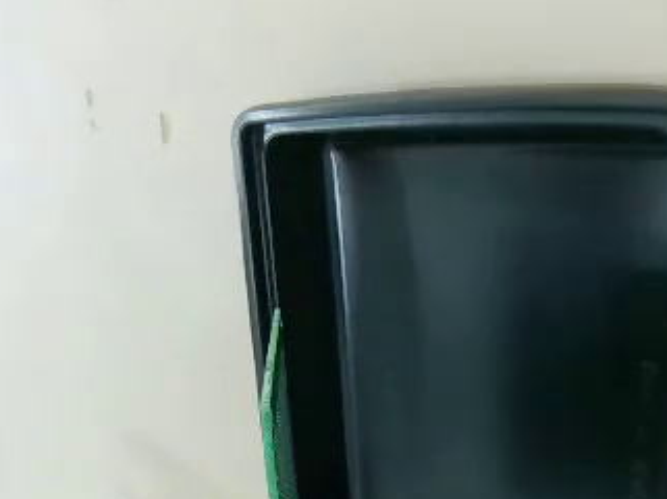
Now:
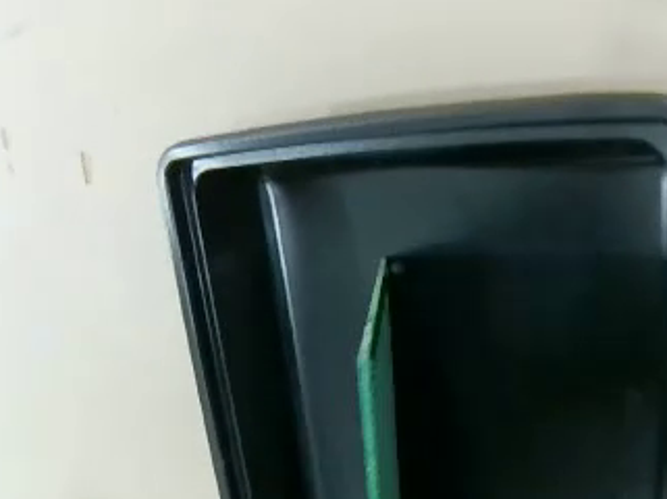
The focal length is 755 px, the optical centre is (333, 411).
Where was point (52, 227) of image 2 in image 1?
[127, 182]
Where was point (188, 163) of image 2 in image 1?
[261, 126]
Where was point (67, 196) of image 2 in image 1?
[143, 154]
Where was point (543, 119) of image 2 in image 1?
[576, 106]
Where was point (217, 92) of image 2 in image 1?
[290, 66]
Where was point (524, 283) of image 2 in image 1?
[556, 259]
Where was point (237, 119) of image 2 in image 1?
[307, 92]
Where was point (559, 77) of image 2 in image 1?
[599, 73]
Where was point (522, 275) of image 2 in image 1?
[555, 251]
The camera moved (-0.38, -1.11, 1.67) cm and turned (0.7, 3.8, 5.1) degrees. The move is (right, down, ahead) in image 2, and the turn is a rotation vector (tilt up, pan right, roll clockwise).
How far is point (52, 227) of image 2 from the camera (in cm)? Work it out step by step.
Same point in image 1: (127, 182)
Lens distortion: too large to triangulate
Depth ≈ 28.3 cm
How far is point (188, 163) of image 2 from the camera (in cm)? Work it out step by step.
Same point in image 1: (261, 126)
Lens distortion: too large to triangulate
Depth ≈ 18.6 cm
